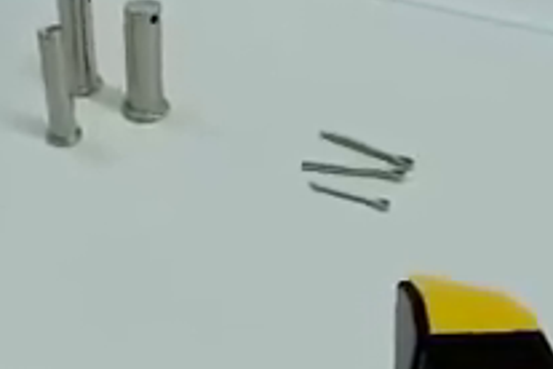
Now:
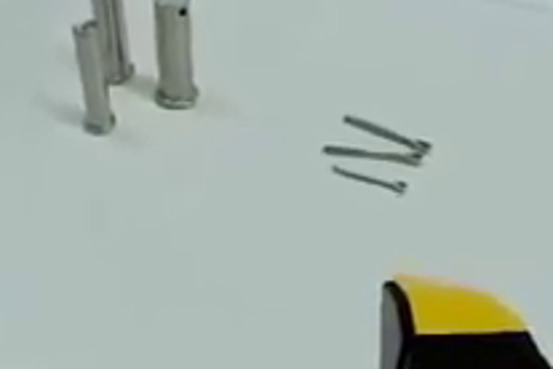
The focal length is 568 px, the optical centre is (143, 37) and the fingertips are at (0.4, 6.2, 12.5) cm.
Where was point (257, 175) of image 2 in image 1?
[233, 191]
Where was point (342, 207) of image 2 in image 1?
[322, 224]
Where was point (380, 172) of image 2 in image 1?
[362, 189]
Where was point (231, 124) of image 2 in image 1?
[204, 138]
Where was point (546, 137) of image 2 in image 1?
[532, 151]
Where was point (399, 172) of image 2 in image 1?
[381, 189]
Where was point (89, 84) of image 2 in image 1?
[53, 93]
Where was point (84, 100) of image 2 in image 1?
[48, 111]
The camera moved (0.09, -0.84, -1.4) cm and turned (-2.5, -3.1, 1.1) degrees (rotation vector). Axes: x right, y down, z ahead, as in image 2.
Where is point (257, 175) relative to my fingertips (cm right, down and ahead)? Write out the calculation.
Same point in image 1: (233, 191)
Lens distortion: small
Without the rotation = (233, 191) rotated by (2.5, 3.1, -1.1) degrees = (266, 164)
Disparity in y = 164 - 175 = -11 px
Pixels from centre = 164 - 37 = 127 px
Depth = (focal length · move down - pixels from centre · move ahead) / disparity = (568 · (-0.84) - 127 · (-1.4)) / (-11) = (-477.12 - (-177.8)) / (-11) = -299.32 / (-11) = 27.2 cm
Right of the camera ≈ 5.7 cm
Down from the camera ≈ 6.8 cm
Offset = (right, down, depth) - fingertips = (5.7, 6.8, 27.2) - (0.4, 6.2, 12.5) = (5.3, 0.6, 14.7) cm
Between the fingers? no
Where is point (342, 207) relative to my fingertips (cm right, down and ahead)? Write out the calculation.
Same point in image 1: (322, 224)
Lens distortion: too large to triangulate
Depth ≈ 24.5 cm
Right of the camera ≈ 9.2 cm
Down from the camera ≈ 7.9 cm
Offset = (right, down, depth) - fingertips = (9.2, 7.9, 24.5) - (0.4, 6.2, 12.5) = (8.8, 1.7, 12.0) cm
Between the fingers? no
